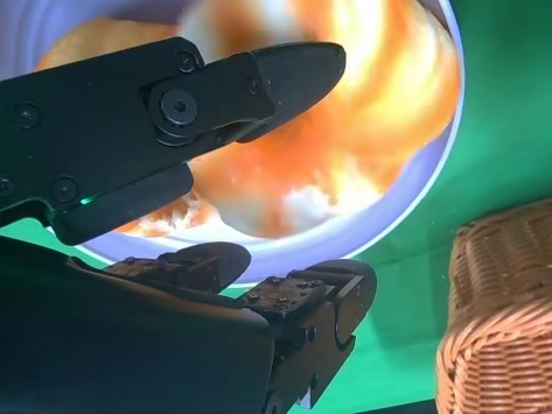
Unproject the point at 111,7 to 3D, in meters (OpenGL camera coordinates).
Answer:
(-0.061, 0.074, -0.170)

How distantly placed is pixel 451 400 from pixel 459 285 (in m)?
0.062

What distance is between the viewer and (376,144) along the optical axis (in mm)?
148

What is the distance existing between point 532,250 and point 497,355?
13.5 centimetres

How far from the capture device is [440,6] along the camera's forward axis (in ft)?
0.497

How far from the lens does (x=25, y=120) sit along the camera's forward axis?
0.228 ft

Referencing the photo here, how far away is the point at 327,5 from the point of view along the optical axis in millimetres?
118

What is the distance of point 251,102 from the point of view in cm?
8.9

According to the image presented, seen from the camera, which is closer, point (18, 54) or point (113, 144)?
point (113, 144)

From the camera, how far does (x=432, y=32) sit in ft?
0.439

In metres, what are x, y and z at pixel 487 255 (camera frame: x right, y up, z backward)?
(0.109, -0.025, -0.232)

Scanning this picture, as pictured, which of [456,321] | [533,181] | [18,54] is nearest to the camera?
[18,54]

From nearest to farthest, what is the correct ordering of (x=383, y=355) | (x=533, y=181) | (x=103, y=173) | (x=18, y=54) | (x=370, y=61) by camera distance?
(x=103, y=173) → (x=370, y=61) → (x=18, y=54) → (x=533, y=181) → (x=383, y=355)

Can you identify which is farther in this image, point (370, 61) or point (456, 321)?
point (456, 321)

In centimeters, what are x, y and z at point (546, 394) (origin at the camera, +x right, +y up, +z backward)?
(18.8, -13.0, -30.7)

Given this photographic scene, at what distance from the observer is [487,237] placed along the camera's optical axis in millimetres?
246

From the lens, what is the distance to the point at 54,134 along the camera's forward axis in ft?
0.235

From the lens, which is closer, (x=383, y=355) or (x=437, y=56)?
(x=437, y=56)

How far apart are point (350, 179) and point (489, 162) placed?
117 millimetres

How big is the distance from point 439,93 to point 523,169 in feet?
0.406

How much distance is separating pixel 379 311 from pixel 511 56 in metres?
0.190

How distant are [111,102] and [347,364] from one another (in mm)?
337

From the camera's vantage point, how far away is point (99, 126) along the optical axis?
75mm
